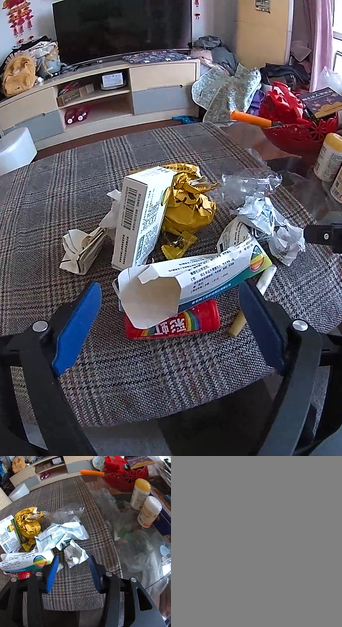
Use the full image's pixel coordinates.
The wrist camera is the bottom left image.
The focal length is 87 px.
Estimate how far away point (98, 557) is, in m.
0.182
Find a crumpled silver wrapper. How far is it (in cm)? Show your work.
Position in the image: (75, 555)
Edge pixels: (69, 545), (79, 563)
Size in pixels = √((79 − 69)² + (563 − 545)²) = 21 px
Actual size ≈ 4.4 cm
Distance = focal length × actual size / size in pixels = 87 × 4.4 / 21 = 18.2 cm
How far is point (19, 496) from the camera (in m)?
1.024
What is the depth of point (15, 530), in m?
0.193
